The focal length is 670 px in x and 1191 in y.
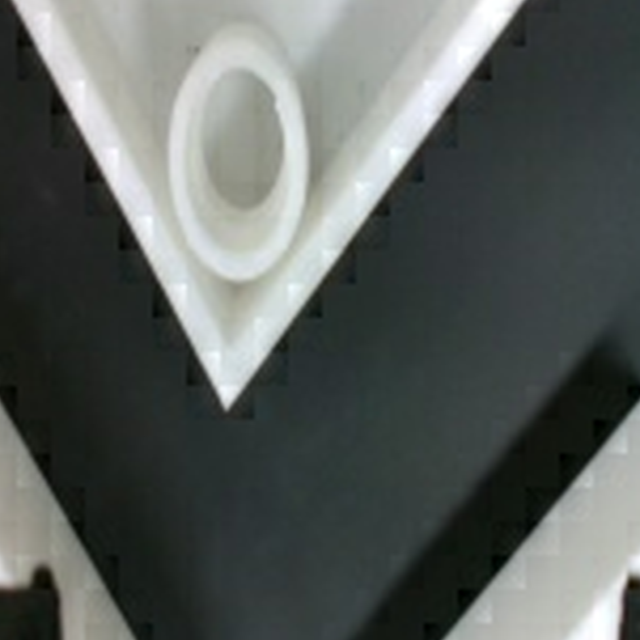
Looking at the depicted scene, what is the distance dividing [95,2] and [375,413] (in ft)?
0.339

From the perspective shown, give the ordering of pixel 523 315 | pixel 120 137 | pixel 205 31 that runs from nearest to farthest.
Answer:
1. pixel 120 137
2. pixel 205 31
3. pixel 523 315

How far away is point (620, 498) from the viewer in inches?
7.62

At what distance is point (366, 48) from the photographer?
0.182 meters

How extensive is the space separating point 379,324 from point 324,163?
0.032m

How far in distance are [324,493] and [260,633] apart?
0.033 metres

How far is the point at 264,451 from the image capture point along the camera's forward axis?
0.203 meters

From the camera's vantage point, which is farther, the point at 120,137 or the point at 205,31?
the point at 205,31

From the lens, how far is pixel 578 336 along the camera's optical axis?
204mm

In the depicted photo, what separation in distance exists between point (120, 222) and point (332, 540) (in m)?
0.084

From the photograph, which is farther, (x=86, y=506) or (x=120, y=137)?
(x=86, y=506)

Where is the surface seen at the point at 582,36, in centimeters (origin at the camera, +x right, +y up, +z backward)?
(7.2, 4.4, -18.7)

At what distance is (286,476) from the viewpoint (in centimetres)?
20.5

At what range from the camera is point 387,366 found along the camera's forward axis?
20.1cm

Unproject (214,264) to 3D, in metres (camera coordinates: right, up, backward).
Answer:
(-0.026, 0.008, -0.166)

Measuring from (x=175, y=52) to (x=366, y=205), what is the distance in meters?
0.058

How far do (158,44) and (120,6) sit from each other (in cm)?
1.1

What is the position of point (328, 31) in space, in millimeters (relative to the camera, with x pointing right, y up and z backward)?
(2, 44, -180)

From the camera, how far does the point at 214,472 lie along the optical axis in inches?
7.99

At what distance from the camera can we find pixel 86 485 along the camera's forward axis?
201 mm

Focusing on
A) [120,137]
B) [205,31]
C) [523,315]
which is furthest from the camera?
[523,315]

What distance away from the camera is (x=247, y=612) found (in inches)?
8.35

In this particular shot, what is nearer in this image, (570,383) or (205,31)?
(205,31)
